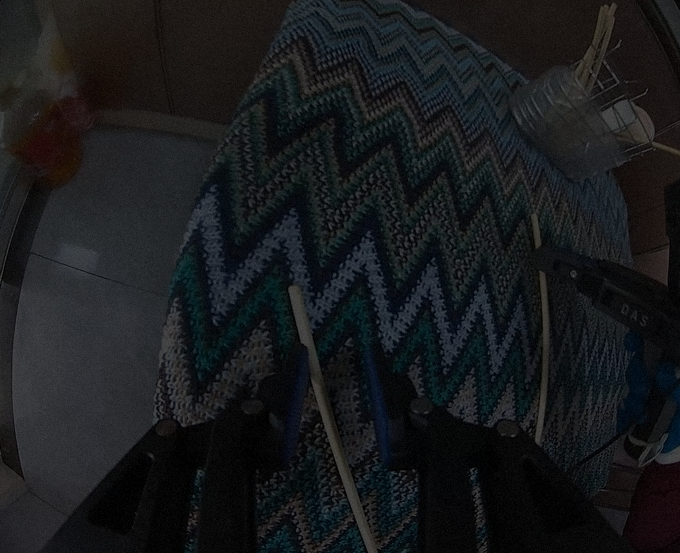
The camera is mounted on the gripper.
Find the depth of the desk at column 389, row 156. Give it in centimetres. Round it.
Roughly 16 centimeters.
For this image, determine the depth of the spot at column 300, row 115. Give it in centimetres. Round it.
It's roughly 15 centimeters from the lens.
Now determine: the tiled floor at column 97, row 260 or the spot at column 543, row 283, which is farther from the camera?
The tiled floor at column 97, row 260 is the farther one.
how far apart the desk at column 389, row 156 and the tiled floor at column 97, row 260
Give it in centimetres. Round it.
The distance is about 66 centimeters.
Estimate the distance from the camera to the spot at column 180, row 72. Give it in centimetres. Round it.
Close to 37 centimeters.
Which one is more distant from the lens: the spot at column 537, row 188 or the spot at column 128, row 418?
The spot at column 128, row 418 is deeper.
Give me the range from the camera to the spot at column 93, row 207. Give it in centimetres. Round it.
I'd say 49 centimeters.
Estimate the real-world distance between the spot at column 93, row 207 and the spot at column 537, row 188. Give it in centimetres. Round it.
About 82 centimeters, straight-line.
